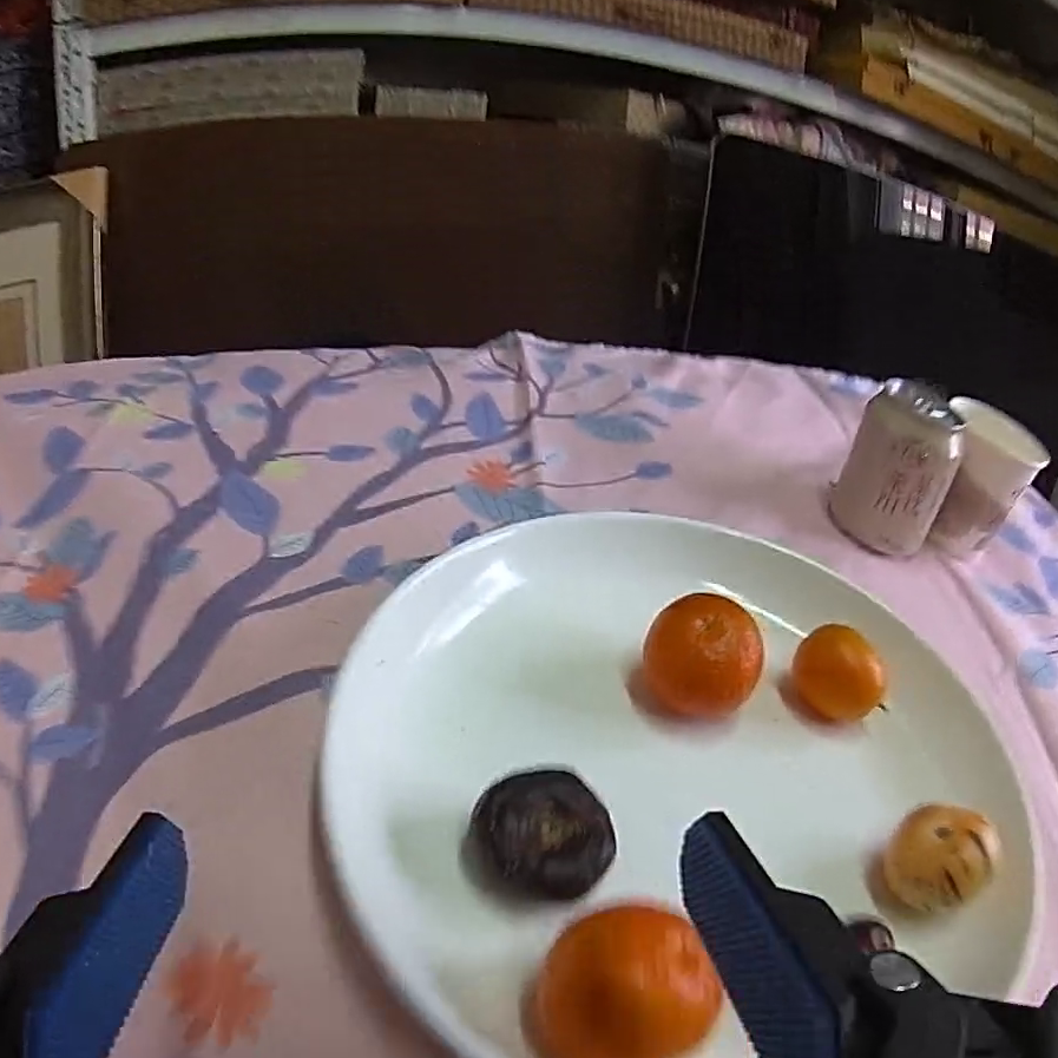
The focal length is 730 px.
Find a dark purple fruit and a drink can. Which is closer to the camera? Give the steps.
Dark purple fruit: at (537, 828), depth ≈ 19.5 cm
Drink can: at (891, 487), depth ≈ 33.8 cm
Depths: 19.5 < 33.8
Closer: dark purple fruit
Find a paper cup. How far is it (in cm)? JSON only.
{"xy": [1003, 455], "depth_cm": 31.1}
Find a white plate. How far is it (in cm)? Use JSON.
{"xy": [498, 658], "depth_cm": 26.8}
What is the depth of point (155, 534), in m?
0.322
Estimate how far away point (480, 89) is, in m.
0.894
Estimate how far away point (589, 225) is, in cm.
92.6
